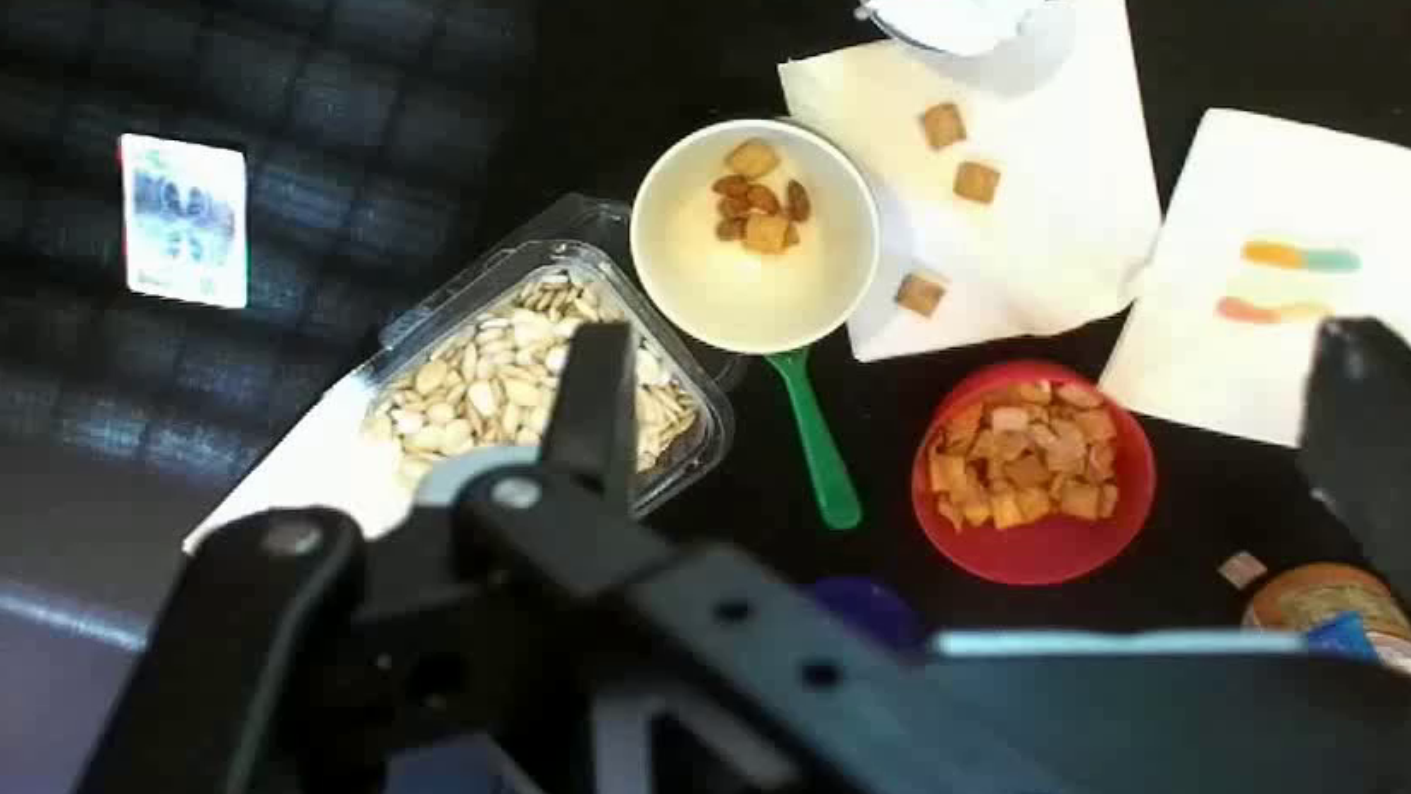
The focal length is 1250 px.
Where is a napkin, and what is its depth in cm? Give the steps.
Pixel: (1329, 225)
Edges: (1284, 444), (1354, 136)
Apparent span = sqrt((1354 - 1284)^2 + (444 - 136)^2) = 316 px
Physical span: about 16.4 cm
Depth = focal length * physical span / apparent span = 1250 * 16.4 / 316 = 64.9 cm
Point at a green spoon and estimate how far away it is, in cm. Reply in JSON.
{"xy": [828, 473], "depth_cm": 67.0}
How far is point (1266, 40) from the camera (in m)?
0.583
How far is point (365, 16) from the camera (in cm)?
61.9
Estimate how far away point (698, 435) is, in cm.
65.4
